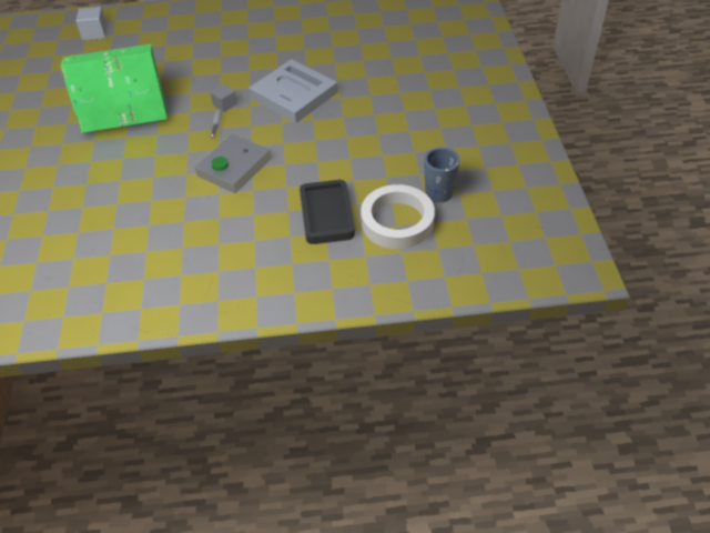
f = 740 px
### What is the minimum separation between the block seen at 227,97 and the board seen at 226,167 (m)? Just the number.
0.08

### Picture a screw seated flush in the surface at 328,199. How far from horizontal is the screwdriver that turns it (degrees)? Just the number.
90

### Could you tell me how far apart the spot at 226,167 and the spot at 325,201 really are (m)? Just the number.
0.17

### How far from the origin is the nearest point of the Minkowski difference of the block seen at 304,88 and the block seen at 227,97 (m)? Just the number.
0.03

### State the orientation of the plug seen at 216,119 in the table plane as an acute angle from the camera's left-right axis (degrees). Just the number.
87

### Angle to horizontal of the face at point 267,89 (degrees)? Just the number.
1

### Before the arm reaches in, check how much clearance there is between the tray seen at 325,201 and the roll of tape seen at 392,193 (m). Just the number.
0.01

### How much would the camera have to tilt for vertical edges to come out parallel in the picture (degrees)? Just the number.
50

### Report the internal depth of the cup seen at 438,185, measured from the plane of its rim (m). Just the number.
0.06

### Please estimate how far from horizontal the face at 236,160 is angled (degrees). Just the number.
0

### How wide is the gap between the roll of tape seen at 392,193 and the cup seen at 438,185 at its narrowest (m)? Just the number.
0.01

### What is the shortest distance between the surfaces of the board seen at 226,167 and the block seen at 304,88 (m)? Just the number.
0.09

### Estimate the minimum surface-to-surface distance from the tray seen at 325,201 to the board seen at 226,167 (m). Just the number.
0.09

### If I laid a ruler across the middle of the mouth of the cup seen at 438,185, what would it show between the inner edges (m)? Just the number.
0.04

